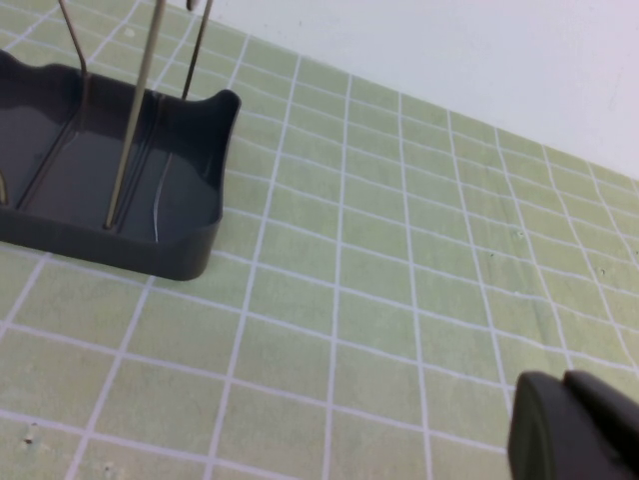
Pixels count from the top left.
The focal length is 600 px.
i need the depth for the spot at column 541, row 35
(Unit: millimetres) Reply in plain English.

I'd say 596 millimeters.

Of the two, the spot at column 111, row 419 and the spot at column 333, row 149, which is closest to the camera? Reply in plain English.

That's the spot at column 111, row 419.

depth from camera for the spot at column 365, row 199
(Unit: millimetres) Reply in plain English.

466 millimeters, roughly.

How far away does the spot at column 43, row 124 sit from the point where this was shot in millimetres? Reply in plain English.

I'd estimate 402 millimeters.

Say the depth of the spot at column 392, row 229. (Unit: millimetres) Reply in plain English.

Roughly 447 millimeters from the viewpoint.

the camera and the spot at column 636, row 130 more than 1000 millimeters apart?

No.

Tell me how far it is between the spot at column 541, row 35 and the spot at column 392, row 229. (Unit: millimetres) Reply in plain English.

Around 294 millimeters, point to point.

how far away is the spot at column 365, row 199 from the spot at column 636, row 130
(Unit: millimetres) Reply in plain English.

Roughly 359 millimeters.

